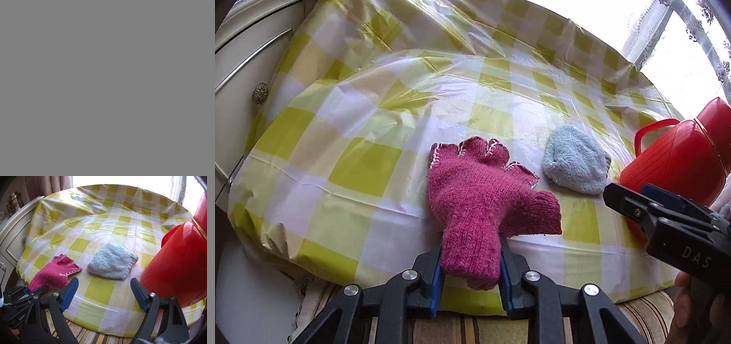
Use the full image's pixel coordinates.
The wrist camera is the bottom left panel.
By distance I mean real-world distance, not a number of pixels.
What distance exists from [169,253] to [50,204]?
17.93 inches

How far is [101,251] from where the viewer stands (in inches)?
7.54

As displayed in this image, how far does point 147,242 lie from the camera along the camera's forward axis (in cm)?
24.9

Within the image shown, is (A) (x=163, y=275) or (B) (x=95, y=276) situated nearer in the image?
(A) (x=163, y=275)

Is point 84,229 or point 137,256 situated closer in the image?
point 137,256

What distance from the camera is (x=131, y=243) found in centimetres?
24.5

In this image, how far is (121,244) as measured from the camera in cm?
24.1

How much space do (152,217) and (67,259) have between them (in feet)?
1.46

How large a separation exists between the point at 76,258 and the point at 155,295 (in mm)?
207

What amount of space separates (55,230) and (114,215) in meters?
0.28

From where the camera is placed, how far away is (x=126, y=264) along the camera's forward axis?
0.583ft

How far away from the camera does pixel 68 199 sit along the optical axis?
0.32 metres

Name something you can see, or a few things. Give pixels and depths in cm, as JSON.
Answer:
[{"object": "blue cloth", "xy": [112, 262], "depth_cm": 17.5}]

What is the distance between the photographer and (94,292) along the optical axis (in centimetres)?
16.2

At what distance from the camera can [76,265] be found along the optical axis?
192mm

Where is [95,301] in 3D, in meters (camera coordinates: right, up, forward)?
(-0.019, -0.096, 0.150)

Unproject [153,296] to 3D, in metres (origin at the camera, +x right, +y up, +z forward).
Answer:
(0.052, -0.043, 0.067)

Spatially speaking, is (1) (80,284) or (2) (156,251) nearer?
(1) (80,284)
